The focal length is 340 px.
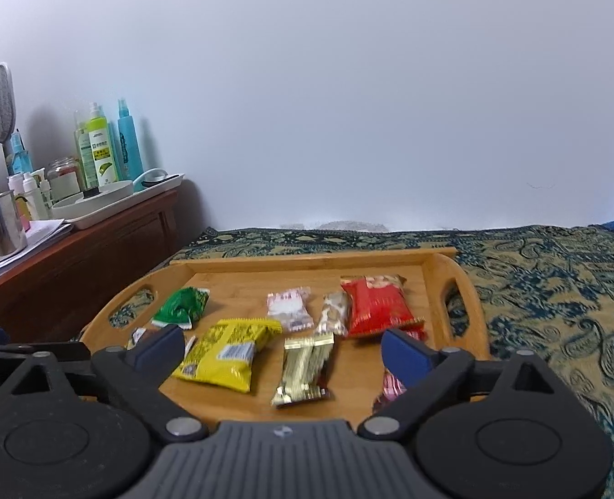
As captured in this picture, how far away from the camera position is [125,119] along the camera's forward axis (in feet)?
2.014

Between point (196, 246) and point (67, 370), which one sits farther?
point (196, 246)

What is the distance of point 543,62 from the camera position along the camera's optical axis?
0.417 meters

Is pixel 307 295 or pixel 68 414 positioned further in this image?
pixel 307 295

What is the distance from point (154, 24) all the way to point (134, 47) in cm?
7.6

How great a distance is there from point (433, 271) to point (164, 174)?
2.016 ft

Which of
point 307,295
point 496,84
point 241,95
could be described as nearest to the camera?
point 307,295

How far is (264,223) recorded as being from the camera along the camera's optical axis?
2.263ft

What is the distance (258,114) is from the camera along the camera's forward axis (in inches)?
23.73

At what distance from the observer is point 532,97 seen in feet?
1.478

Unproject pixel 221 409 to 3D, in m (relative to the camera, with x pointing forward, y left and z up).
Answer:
(0.203, 0.055, -0.107)

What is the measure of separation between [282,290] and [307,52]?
1.397 feet

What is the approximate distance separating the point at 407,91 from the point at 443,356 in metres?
0.536

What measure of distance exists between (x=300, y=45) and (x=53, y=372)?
2.010ft

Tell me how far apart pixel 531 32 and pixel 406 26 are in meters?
0.235

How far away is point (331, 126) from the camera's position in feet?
1.893

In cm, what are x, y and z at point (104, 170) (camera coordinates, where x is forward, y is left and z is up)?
(59.5, 41.4, 16.2)

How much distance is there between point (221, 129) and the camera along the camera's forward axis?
0.633 m

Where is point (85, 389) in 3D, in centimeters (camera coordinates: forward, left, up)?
(7.0, 5.7, -3.7)

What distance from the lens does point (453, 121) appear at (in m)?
0.514

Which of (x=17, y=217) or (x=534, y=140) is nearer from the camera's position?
(x=17, y=217)

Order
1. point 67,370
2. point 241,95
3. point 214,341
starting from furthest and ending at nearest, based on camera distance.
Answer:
point 241,95
point 214,341
point 67,370

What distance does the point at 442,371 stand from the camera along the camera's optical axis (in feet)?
0.259
